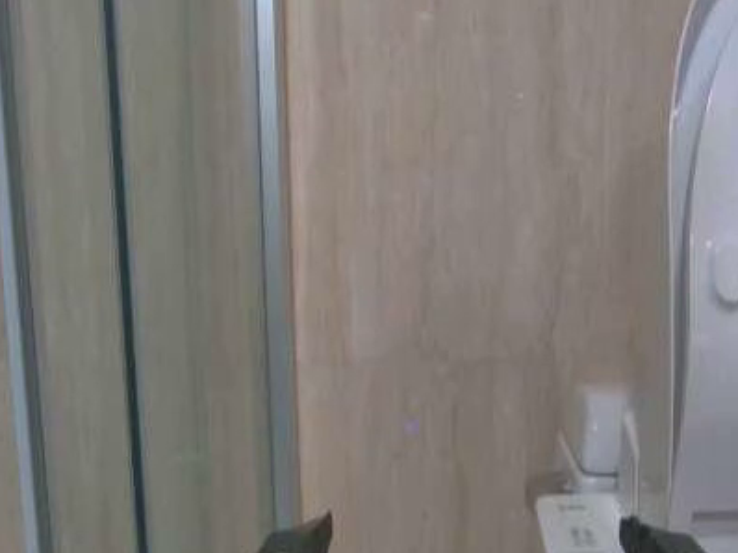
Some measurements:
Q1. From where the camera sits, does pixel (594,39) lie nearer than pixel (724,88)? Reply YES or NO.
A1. NO.

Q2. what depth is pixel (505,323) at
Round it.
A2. 0.74 meters.

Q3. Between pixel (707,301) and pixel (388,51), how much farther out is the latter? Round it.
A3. 0.39 meters.

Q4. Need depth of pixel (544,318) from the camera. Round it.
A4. 0.75 meters.

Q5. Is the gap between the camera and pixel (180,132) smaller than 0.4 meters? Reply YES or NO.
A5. NO.

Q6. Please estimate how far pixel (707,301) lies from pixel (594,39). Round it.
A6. 0.43 meters.

